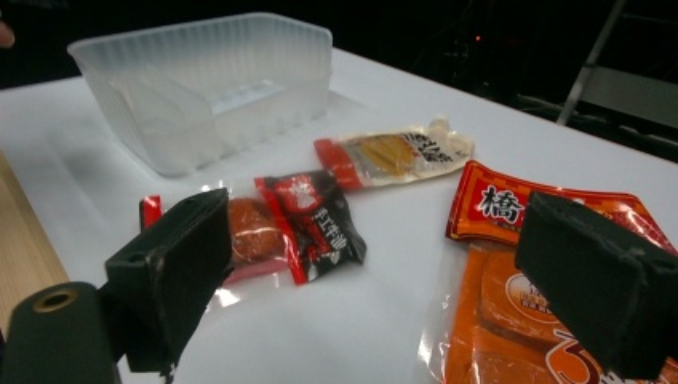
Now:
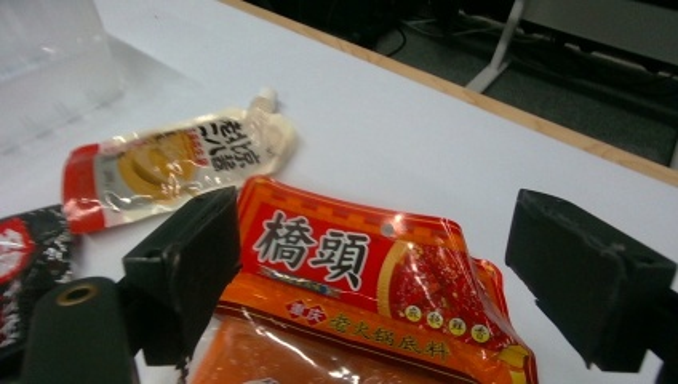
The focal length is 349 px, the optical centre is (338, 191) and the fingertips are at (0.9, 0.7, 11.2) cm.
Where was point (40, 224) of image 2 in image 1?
[319, 180]
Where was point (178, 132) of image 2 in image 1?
[388, 135]
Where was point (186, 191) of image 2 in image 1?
[410, 171]
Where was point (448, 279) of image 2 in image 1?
[640, 234]
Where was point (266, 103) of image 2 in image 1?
[444, 123]
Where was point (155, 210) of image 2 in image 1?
[391, 180]
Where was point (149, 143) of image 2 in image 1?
[373, 139]
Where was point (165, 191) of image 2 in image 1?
[398, 168]
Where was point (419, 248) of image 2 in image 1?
[609, 215]
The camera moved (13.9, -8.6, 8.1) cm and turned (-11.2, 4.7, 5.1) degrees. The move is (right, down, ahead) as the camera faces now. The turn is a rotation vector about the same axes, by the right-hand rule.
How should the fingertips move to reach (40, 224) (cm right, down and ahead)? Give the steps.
Same point in image 1: (319, 180)
Lens distortion: small
Corrected for the turn = (319, 180) rotated by (11.2, -4.7, -5.1) degrees = (285, 113)
Parallax in x = 285 - 40 = 245 px
Pixels from centre = 285 - 338 = -53 px
Depth = (focal length * move right - pixels from centre * move ahead) / parallax = (349 * 13.9 - (-53) * 8.1) / 245 = (4851.1 - (-429.3)) / 245 = 5280.4 / 245 = 21.6 cm
Right of the camera: about -18.6 cm
Down from the camera: about 2.1 cm
From the fingertips = (right, down, depth) - fingertips = (-18.6, 2.1, 21.6) - (0.9, 0.7, 11.2) = (-19.5, 1.4, 10.4) cm
Between the fingers? no
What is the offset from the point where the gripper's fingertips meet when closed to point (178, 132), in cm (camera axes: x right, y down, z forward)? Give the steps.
Same point in image 1: (388, 135)
Lens distortion: small
Corrected for the turn = (388, 135) rotated by (11.2, -4.7, -5.1) degrees = (352, 59)
Parallax in x = 352 - 178 = 174 px
Pixels from centre = 352 - 338 = 14 px
Depth = (focal length * move right - pixels from centre * move ahead) / parallax = (349 * 13.9 - 14 * 8.1) / 174 = (4851.1 - 113.4) / 174 = 4737.7 / 174 = 27.2 cm
Right of the camera: about -12.6 cm
Down from the camera: about -4.7 cm
From the fingertips = (right, down, depth) - fingertips = (-12.6, -4.7, 27.2) - (0.9, 0.7, 11.2) = (-13.5, -5.4, 16.0) cm
Between the fingers? no
